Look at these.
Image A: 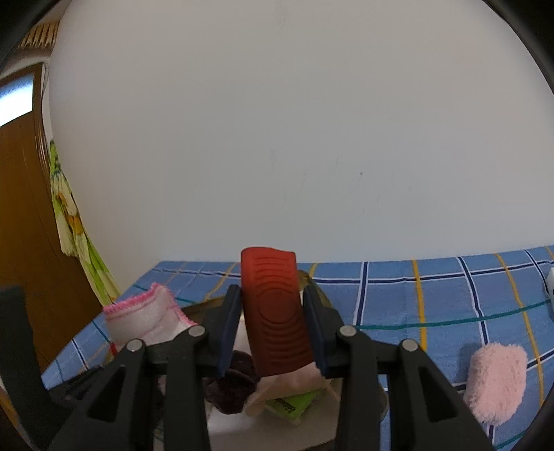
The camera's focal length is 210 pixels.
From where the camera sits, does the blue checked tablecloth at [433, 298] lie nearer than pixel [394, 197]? Yes
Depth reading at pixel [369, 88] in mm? Pixel [369, 88] sits about 207 mm away.
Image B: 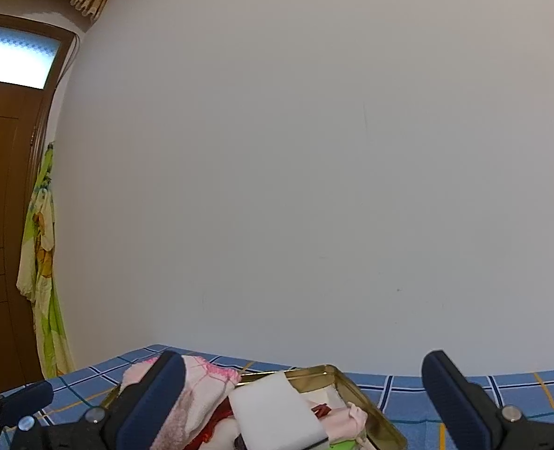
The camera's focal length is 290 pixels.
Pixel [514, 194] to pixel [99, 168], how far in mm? They're about 1031 mm apart.
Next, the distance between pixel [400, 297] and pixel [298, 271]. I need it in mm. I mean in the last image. Estimated: 169 mm.
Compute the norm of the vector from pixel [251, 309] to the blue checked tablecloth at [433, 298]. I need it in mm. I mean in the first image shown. They're about 257 mm apart.
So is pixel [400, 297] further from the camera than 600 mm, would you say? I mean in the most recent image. No
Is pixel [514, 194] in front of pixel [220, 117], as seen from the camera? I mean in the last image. Yes
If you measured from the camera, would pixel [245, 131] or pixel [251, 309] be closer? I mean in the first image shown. Going with pixel [251, 309].
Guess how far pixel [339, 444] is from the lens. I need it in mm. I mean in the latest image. Somewhere near 193 mm.
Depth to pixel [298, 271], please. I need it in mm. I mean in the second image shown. Roughly 464 mm from the viewpoint.
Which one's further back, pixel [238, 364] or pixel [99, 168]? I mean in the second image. I think pixel [99, 168].
